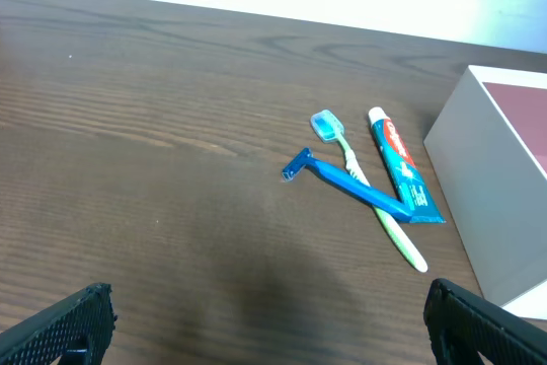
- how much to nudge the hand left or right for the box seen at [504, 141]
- 0.175 m to the right.
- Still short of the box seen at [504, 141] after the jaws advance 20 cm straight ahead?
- No.
